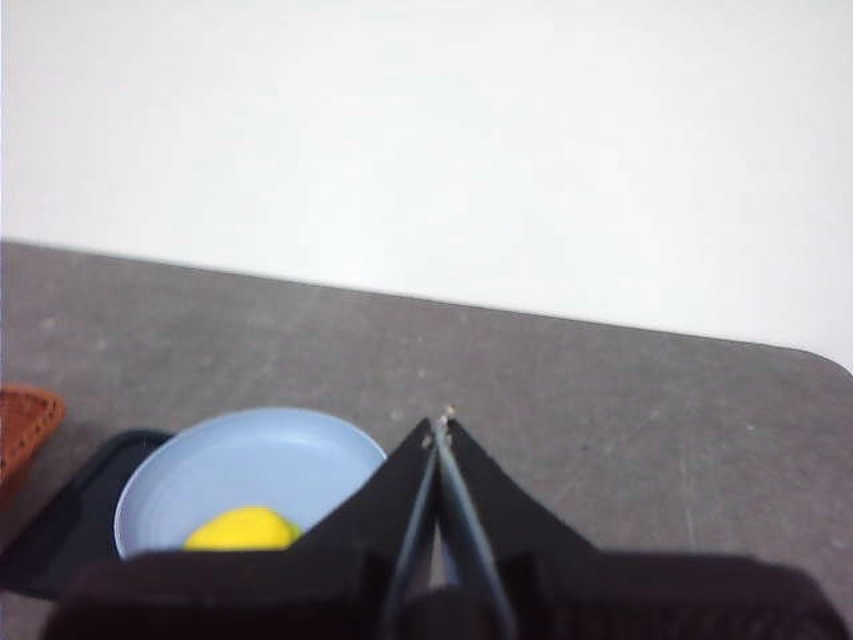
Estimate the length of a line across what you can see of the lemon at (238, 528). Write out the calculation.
Actual span ≈ 6.2 cm
Edge pixels: (199, 528), (299, 528)
Span in pixels = 299 − 199 = 100 px
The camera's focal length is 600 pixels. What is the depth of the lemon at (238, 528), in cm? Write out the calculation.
Depth = focal length × actual span ÷ span in pixels = 600 × 6.2 ÷ 100 = 37.2 cm
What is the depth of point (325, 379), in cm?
63.5
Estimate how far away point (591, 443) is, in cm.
58.7
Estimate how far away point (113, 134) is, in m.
0.760
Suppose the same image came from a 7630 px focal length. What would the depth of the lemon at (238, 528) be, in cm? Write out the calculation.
Depth = focal length × actual span ÷ span in pixels = 7630 × 6.2 ÷ 100 = 473.1 cm
